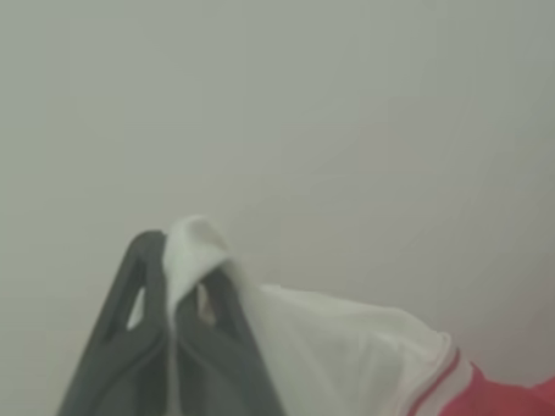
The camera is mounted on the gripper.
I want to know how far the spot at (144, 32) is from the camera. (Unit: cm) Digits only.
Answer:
31.4
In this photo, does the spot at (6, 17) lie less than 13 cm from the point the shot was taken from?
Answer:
No.
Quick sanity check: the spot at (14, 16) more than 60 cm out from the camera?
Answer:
No.
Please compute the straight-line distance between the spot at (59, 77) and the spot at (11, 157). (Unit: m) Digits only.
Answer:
0.046
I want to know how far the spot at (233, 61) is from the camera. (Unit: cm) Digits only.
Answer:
34.7
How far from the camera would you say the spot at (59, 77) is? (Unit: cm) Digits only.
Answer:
28.5
